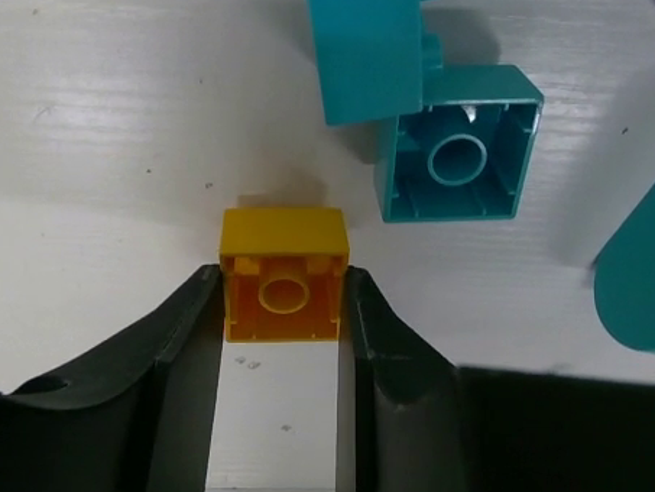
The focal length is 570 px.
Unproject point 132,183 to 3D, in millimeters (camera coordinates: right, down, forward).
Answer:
(-52, -17, 149)

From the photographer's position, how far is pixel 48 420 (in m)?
0.05

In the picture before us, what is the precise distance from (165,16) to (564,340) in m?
0.16

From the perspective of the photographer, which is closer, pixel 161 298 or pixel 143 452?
pixel 143 452

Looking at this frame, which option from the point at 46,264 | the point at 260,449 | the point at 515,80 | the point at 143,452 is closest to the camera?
the point at 143,452

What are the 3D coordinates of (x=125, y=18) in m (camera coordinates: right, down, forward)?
(-0.045, -0.051, 0.122)

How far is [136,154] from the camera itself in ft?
0.47

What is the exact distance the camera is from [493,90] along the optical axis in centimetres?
11.9

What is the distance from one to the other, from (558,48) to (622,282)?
0.07 metres

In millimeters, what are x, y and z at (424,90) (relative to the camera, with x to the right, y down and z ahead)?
(20, -32, 118)

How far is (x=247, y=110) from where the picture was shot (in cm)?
13.8

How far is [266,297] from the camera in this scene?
0.478 ft

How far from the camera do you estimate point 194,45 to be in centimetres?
12.7

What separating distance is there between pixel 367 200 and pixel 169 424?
86 millimetres

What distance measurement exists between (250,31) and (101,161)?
0.05 m

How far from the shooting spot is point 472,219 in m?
0.14

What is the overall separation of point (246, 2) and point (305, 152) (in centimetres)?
4.0

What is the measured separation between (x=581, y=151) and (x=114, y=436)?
0.14 metres

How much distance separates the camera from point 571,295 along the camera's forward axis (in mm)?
186

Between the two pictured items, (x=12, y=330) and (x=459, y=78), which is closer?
(x=459, y=78)

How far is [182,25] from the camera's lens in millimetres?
124

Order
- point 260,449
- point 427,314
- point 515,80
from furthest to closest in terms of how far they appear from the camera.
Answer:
point 260,449 > point 427,314 > point 515,80

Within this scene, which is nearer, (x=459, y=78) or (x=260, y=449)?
(x=459, y=78)
